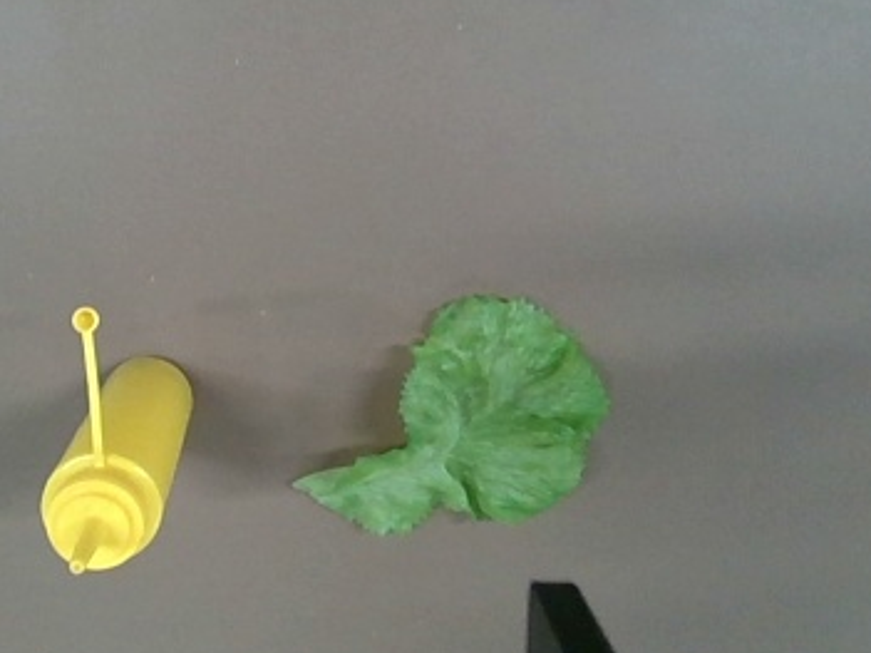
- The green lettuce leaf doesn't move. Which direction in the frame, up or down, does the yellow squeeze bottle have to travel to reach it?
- up
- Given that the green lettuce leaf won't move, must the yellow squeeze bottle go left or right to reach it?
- right
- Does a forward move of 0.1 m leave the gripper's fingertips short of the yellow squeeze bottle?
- yes
